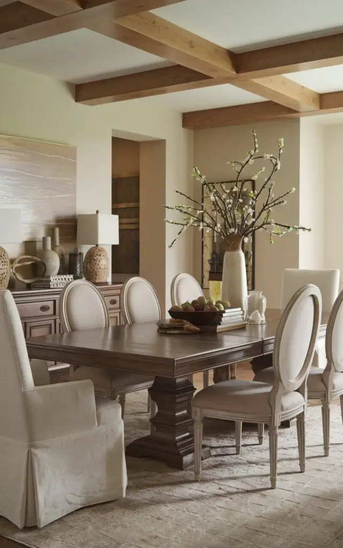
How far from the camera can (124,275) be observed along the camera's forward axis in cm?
816

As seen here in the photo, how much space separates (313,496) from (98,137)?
181 inches

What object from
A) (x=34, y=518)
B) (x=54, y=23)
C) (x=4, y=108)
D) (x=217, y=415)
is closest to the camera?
(x=34, y=518)

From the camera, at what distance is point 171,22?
187 inches

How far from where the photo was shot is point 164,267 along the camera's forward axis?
7688 millimetres

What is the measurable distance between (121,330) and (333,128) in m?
4.93

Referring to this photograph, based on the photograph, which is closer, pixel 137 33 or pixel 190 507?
pixel 190 507

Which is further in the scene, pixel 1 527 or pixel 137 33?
pixel 137 33

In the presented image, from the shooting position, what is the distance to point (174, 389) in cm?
357

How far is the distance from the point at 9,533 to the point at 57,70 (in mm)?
4422

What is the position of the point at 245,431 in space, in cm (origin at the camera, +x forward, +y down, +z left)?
(423, 102, -48)

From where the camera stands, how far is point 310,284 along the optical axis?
3.23m

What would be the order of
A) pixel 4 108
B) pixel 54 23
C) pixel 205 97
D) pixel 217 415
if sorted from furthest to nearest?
pixel 205 97 > pixel 4 108 > pixel 54 23 > pixel 217 415

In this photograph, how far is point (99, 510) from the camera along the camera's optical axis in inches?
114

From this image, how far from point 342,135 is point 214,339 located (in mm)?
4993

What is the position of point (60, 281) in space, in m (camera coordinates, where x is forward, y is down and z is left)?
(5.73, 0.06, 0.97)

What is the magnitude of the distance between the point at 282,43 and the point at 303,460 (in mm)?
3321

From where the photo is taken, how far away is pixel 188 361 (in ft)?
9.75

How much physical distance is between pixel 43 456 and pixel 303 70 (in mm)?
3907

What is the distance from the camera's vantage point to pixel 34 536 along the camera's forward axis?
8.64 ft

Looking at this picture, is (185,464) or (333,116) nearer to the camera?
(185,464)

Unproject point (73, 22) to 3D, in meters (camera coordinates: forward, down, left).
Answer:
(4.14, -1.60, 0.62)

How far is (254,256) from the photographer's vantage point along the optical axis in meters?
7.71
